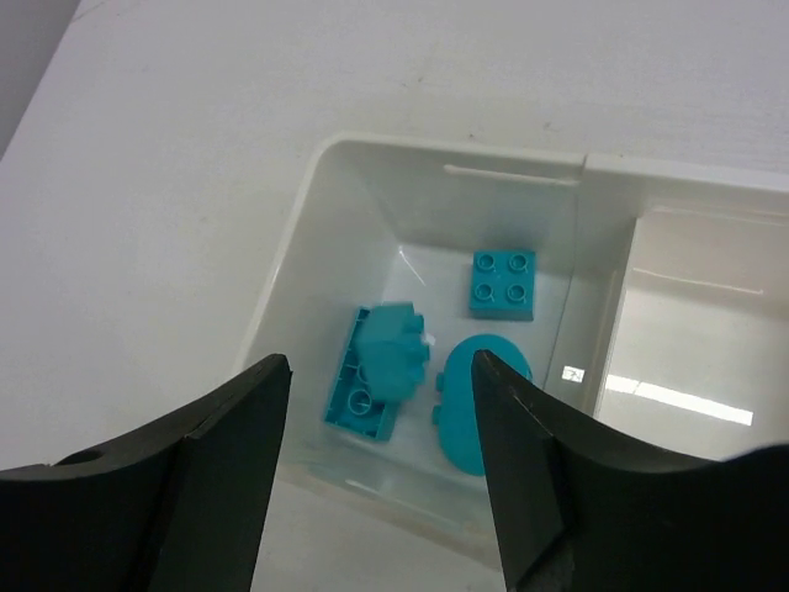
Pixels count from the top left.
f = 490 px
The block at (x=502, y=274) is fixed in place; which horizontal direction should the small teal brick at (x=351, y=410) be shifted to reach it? right
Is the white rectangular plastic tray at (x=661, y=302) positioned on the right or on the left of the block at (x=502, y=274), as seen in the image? right
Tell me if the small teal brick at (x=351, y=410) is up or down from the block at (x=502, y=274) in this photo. down
